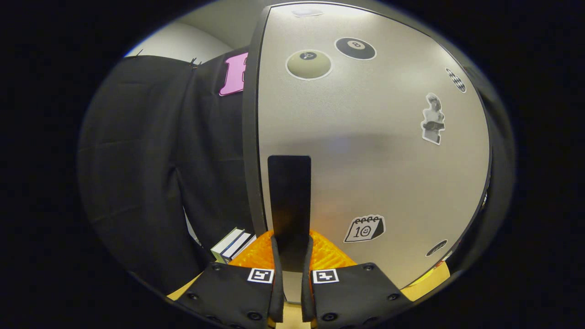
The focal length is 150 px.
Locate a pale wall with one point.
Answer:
(183, 43)

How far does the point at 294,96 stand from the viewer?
0.126 metres

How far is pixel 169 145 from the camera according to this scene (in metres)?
0.644

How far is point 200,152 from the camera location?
704mm

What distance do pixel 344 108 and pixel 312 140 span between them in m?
0.045

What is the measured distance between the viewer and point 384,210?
0.435 ft

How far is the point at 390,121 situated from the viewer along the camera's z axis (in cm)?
11.2

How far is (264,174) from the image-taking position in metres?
0.147

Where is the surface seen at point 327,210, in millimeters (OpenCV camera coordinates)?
(32, 46, 144)

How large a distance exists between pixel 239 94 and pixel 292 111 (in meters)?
0.678

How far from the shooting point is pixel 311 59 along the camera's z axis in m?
0.111

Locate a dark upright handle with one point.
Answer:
(289, 196)

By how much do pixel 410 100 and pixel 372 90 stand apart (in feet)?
0.144

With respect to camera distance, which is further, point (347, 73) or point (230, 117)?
point (230, 117)

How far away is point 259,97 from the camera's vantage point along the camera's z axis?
0.133m

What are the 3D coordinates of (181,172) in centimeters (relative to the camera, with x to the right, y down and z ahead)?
(-72.6, 1.8, 74.9)

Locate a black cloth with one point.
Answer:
(151, 173)

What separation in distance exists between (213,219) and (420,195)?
954 mm

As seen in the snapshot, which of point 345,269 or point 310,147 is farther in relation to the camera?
point 310,147

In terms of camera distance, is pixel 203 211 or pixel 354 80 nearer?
pixel 354 80
